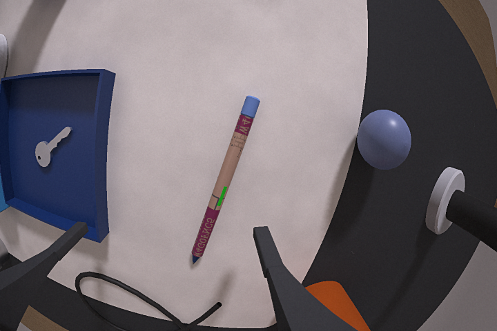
The sideways correction needed to align the end effector with the tray at 70,165 is 82 mm to the left.
The sideways correction needed to align the end effector with the ball at 384,139 is 137 mm to the right.
The sideways correction needed to align the end effector with the key at 47,148 is 103 mm to the left.
The sideways correction needed to align the end effector with the pen at 226,175 is 39 mm to the right.
The sideways correction needed to align the end effector with the spot at 148,105 is 12 mm to the left.
The sideways correction needed to align the end effector with the spot at 211,327 is 26 mm to the right.
Aiming the tool tip at the spot at 306,57 without moving forward requires 95 mm to the right and 111 mm up.
